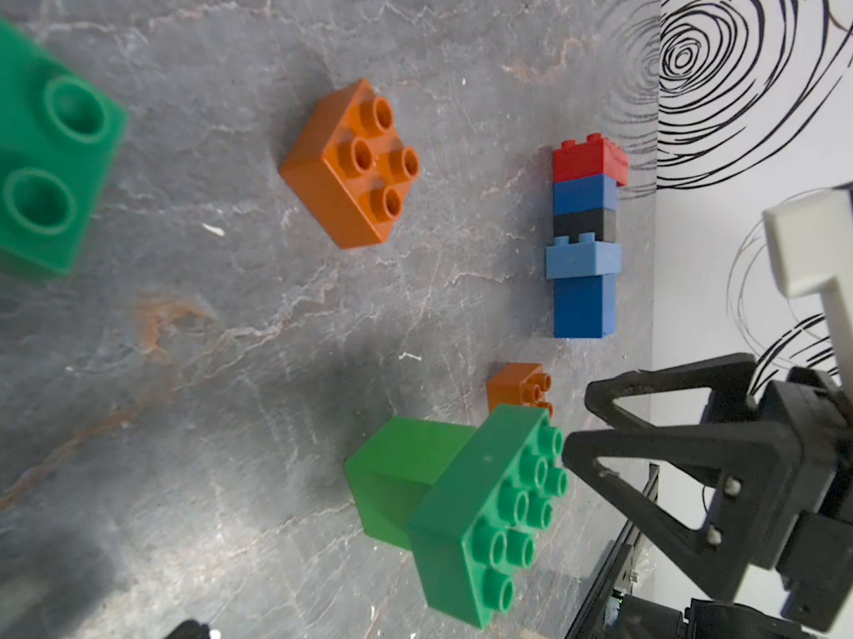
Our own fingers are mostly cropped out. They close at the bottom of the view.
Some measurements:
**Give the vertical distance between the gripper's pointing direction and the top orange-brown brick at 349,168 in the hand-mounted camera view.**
up: 8.0 cm

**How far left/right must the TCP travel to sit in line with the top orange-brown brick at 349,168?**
left: 1.4 cm

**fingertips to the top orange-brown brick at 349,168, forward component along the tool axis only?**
7.5 cm

